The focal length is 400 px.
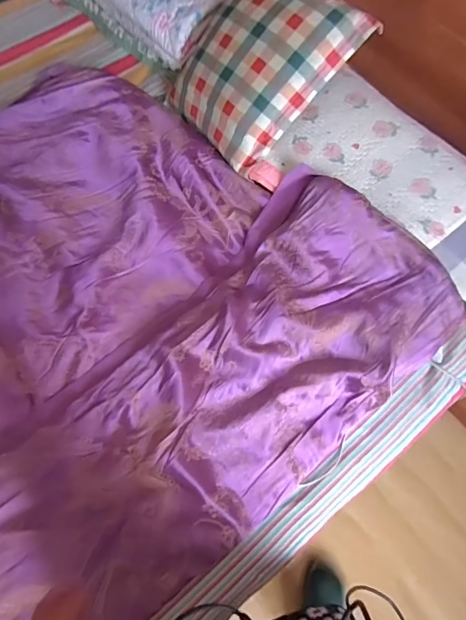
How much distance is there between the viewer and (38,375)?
0.813 m

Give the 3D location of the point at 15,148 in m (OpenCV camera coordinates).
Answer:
(-0.599, -0.445, 1.046)

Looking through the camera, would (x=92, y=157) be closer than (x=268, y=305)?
No

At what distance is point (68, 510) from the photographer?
728 millimetres

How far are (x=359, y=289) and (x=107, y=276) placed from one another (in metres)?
0.567

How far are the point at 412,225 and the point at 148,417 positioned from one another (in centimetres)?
69.2

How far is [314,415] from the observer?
820mm

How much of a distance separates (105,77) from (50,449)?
38.86 inches

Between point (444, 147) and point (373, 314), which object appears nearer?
point (373, 314)

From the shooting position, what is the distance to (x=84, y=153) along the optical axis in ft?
3.332

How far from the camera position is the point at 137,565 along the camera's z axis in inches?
27.99

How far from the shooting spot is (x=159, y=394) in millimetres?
807

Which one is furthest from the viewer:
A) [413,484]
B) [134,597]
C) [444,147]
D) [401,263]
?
[413,484]

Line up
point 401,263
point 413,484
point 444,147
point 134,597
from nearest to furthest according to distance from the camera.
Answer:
point 134,597 < point 401,263 < point 444,147 < point 413,484

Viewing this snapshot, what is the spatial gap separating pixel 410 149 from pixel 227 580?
98.6 cm

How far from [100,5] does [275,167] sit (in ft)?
2.804

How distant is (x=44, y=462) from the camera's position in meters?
0.749

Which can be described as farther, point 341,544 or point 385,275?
point 341,544

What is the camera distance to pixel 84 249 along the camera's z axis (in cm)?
94.1

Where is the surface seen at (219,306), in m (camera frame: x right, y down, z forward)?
(-0.032, -0.009, 0.888)

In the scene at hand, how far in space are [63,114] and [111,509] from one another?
3.317 feet

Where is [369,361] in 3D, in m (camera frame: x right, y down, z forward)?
(0.268, 0.101, 0.805)

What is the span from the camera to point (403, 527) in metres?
1.315
